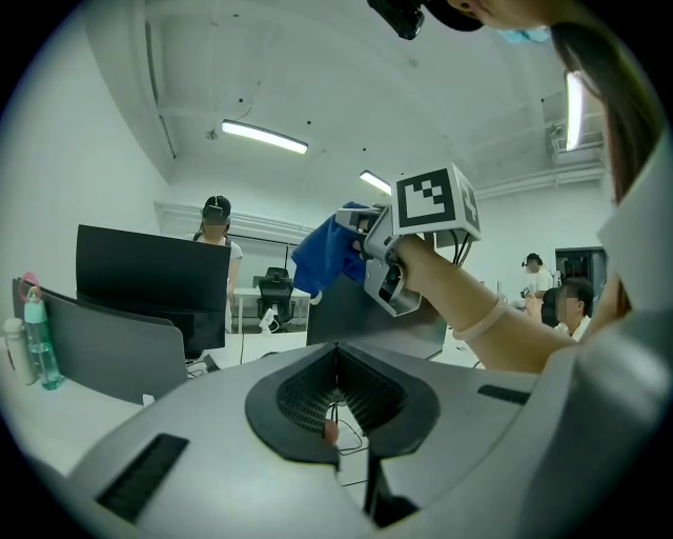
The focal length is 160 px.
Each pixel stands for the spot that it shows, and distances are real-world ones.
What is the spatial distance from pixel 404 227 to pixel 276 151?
3.273m

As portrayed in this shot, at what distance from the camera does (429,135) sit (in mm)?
1871

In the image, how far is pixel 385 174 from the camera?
301.3cm

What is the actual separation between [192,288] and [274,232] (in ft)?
9.295

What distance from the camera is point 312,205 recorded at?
340.0 centimetres

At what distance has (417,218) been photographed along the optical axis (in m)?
0.132

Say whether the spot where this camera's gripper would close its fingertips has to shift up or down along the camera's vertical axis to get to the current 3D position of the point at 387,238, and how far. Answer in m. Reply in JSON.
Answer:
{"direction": "up", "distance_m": 0.084}

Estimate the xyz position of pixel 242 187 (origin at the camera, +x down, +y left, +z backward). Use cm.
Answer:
(-153.8, 180.2, -264.8)

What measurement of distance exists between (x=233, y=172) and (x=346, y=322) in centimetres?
358.2

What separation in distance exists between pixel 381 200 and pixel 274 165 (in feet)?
8.881

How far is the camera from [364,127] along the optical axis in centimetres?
198.7

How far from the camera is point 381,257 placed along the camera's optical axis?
0.562 feet

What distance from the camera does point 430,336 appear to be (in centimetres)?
50.0

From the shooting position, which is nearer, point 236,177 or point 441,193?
point 441,193

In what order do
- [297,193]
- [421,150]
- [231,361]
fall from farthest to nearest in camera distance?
[297,193], [421,150], [231,361]

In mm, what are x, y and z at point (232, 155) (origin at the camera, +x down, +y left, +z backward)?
(-2126, 1944, -2345)

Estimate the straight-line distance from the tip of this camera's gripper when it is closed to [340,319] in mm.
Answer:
206

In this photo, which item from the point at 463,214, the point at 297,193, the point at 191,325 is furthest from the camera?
the point at 297,193

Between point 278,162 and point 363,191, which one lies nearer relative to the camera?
point 278,162

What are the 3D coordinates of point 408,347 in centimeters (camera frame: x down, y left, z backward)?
(24.8, -22.4, -43.3)

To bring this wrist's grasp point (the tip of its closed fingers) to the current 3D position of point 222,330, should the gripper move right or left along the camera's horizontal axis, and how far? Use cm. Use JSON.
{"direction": "left", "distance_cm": 40.3}

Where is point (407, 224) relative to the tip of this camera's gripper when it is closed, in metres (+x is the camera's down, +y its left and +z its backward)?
(-0.093, -0.060, -0.030)

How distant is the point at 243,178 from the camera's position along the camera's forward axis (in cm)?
263.8

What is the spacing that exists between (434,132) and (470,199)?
2970 millimetres

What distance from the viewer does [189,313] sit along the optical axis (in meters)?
0.402

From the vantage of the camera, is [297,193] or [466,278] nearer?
[466,278]

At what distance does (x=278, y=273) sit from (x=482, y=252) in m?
3.558
